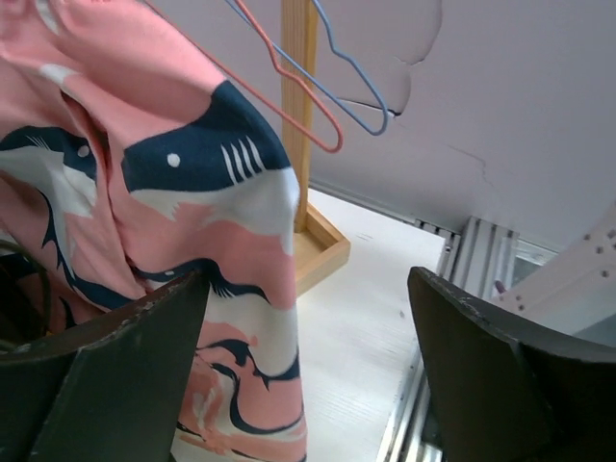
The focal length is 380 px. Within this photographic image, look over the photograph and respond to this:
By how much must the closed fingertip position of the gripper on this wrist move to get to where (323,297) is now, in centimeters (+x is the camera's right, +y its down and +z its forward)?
(2.7, 8.3, 43.5)

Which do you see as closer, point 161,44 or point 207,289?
point 161,44

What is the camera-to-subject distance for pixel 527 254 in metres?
0.65

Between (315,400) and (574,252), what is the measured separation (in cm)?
34.3

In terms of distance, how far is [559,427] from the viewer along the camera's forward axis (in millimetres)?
62

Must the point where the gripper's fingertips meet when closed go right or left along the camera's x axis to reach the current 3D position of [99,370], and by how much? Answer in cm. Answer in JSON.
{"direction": "left", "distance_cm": 4.0}

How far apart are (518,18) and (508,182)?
24.9 centimetres

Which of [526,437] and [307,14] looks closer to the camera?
[526,437]

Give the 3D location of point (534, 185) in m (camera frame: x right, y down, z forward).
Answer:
(0.367, -0.077, 0.597)

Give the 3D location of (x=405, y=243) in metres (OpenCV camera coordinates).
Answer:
(0.173, 0.018, 0.662)

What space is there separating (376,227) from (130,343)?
61.6cm

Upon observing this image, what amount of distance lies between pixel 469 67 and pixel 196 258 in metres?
0.53

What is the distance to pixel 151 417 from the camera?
99 mm

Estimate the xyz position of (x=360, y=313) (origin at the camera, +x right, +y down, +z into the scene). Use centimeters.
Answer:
(8.0, 12.2, 57.1)

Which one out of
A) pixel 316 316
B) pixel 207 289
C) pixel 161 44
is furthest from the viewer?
pixel 316 316

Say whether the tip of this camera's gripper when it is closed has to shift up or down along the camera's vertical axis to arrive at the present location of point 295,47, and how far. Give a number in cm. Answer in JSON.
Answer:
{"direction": "up", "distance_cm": 22.1}

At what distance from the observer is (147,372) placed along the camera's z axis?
0.10m

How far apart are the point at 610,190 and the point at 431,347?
601 mm

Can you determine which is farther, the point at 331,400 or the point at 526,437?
the point at 331,400

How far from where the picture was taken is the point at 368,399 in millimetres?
490

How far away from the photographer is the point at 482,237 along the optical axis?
0.67m

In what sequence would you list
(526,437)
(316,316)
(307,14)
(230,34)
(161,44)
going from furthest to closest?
1. (230,34)
2. (316,316)
3. (307,14)
4. (161,44)
5. (526,437)

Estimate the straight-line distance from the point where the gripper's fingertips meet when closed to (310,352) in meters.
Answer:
0.41

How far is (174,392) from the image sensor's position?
4.53 inches

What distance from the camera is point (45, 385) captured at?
0.06 m

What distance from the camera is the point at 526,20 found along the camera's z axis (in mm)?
460

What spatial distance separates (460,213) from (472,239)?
5.9 centimetres
